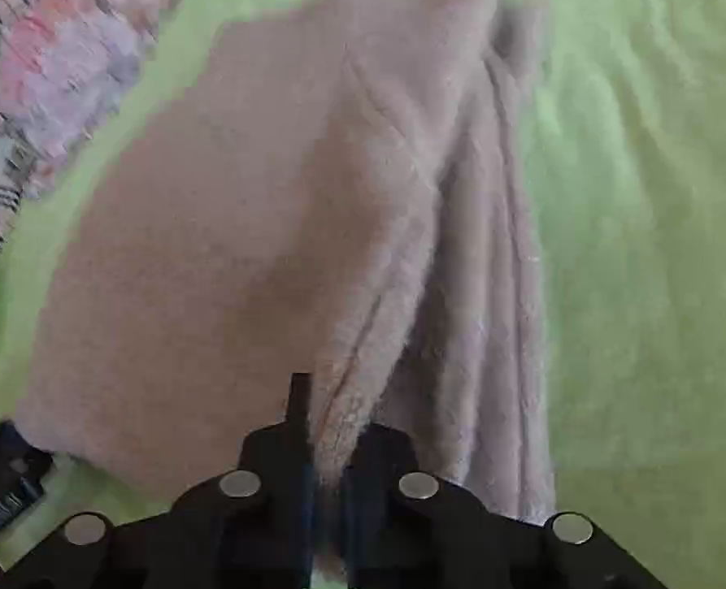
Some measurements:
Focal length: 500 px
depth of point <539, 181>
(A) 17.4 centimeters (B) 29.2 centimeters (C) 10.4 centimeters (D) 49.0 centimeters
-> (A)
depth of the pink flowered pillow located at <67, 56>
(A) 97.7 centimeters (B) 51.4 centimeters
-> (B)
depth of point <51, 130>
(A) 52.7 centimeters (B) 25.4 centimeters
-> (A)
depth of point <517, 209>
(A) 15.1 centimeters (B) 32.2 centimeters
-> (A)
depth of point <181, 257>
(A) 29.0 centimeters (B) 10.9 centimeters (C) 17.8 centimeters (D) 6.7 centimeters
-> (C)
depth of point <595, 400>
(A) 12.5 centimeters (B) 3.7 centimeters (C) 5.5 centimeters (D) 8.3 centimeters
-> (A)
